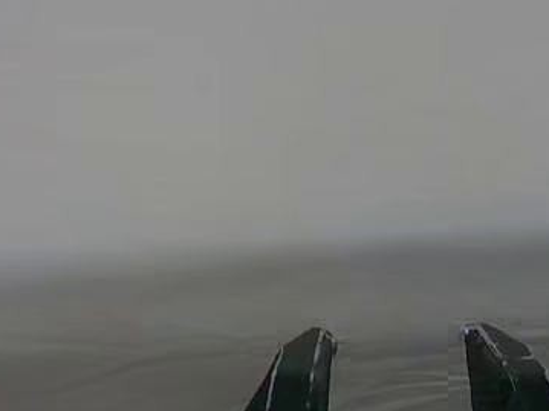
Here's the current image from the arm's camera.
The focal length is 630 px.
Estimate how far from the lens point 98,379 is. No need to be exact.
roughly 27 cm
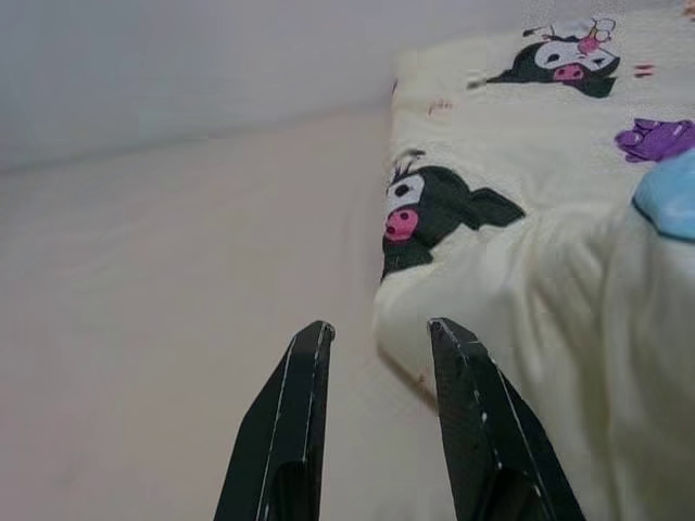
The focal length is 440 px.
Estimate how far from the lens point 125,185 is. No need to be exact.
roughly 88 cm
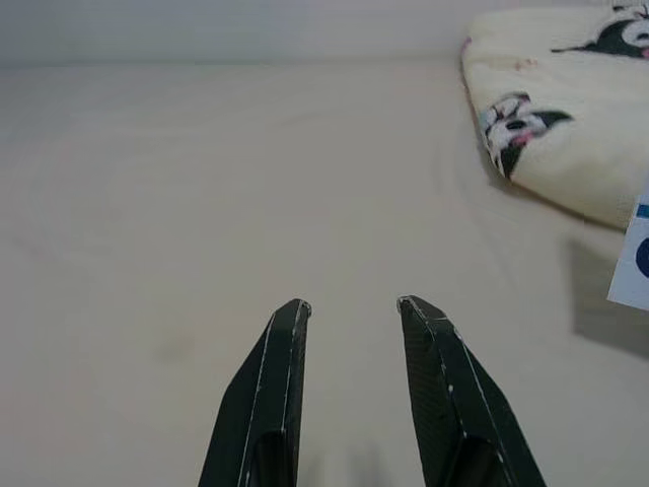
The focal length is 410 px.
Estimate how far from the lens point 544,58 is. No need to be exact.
roughly 66 cm
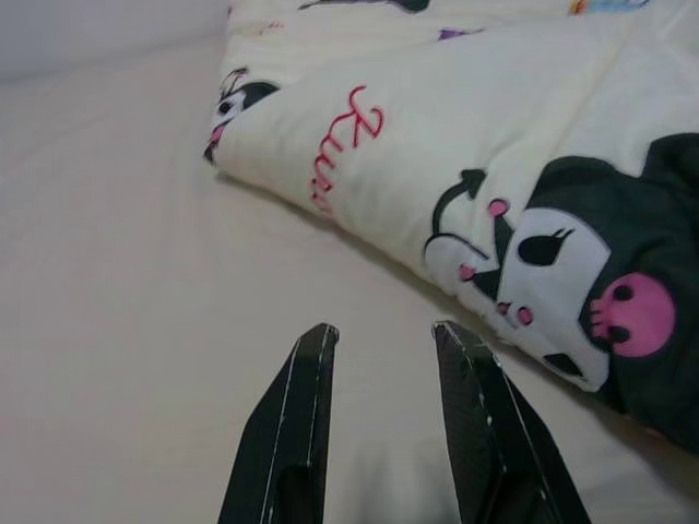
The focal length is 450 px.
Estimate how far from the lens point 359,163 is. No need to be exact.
roughly 32 cm
